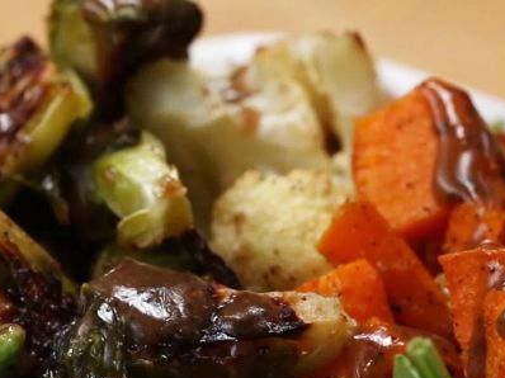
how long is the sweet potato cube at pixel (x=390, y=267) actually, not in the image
Around 0.026 m
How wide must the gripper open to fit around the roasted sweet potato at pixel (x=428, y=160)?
Around 0.026 m
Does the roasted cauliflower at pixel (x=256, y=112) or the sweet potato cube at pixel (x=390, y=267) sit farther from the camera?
The roasted cauliflower
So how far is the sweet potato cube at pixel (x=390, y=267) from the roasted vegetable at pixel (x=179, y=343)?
Around 0.048 m
